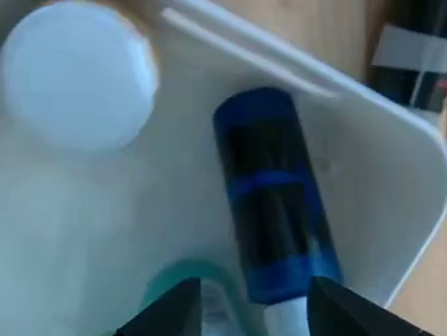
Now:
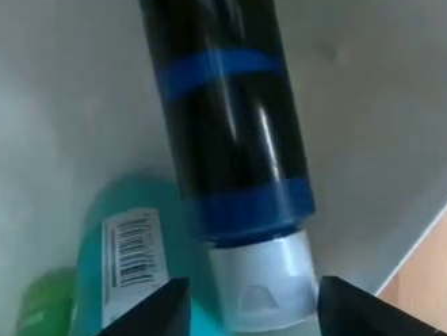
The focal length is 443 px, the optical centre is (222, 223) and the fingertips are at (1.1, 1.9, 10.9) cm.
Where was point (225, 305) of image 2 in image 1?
out of view
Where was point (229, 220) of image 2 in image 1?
[275, 283]
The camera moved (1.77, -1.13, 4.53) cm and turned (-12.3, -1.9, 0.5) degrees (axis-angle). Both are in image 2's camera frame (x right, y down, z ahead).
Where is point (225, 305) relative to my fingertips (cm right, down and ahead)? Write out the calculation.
In image 1: out of view, so can't triangulate
Depth ≈ 11.1 cm
Right of the camera = (x - centre x) × depth / focal length = (225 - 222) × 11.1 / 443 = 0.1 cm
Down from the camera = (y - centre y) × depth / focal length = (305 - 223) × 11.1 / 443 = 2.1 cm
From the fingertips = (right, down, depth) - fingertips = (0.1, 2.1, 11.1) - (1.1, 1.9, 10.9) = (-1.0, 0.2, 0.2) cm
Is that point where the fingertips would close? yes
